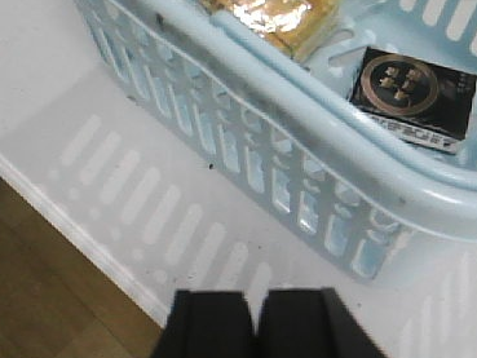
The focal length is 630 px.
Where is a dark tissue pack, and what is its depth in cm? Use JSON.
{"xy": [416, 97], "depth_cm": 39.7}
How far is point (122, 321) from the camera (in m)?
1.11
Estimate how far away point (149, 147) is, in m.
0.42
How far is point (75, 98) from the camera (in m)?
0.43
